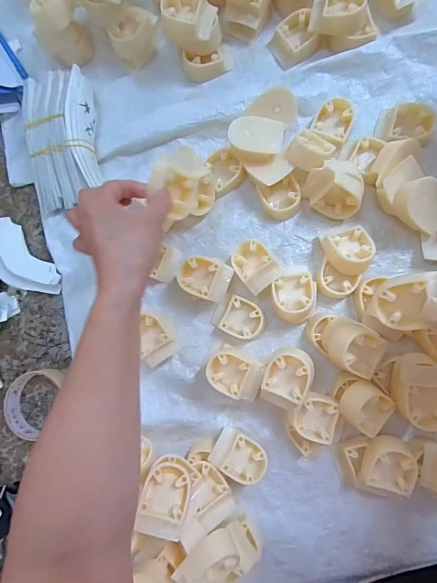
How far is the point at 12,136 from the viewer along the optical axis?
0.466 m

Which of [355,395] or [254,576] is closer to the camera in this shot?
[355,395]

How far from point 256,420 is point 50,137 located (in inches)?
16.98

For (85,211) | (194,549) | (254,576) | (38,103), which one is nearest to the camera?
(85,211)

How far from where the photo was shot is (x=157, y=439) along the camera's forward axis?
1.312ft

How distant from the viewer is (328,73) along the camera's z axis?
0.414 m

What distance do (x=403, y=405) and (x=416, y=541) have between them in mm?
172

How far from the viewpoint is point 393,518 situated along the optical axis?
1.214 feet

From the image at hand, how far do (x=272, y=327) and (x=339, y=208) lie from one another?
0.162 meters

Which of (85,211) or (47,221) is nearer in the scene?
(85,211)

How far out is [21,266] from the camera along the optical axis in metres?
0.433

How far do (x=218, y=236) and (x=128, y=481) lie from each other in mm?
283

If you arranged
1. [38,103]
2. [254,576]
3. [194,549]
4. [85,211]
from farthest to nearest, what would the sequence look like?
[38,103] → [254,576] → [194,549] → [85,211]

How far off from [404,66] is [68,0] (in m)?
0.428

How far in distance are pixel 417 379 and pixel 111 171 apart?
44.4 centimetres

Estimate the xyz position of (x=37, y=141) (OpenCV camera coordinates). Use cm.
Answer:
(-22.8, -18.9, 41.3)

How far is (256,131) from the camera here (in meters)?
0.387

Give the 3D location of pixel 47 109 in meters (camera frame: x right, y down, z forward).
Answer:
(-0.217, -0.231, 0.417)

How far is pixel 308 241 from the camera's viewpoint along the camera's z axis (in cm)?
40.5

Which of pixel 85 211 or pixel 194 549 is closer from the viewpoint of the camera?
pixel 85 211

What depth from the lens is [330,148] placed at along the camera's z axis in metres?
0.387

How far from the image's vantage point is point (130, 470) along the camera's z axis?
0.242 metres

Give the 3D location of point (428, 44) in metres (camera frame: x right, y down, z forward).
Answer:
(0.253, -0.296, 0.394)
